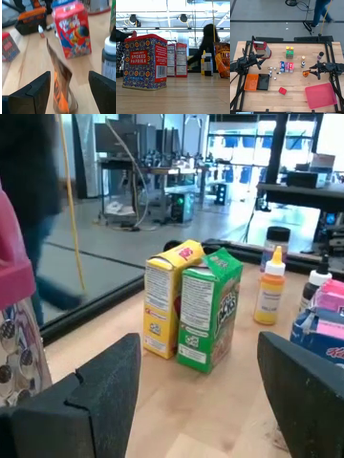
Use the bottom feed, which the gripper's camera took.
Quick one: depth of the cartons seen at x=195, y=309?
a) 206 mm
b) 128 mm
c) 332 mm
c) 332 mm
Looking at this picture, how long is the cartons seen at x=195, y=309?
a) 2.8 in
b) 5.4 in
b) 5.4 in
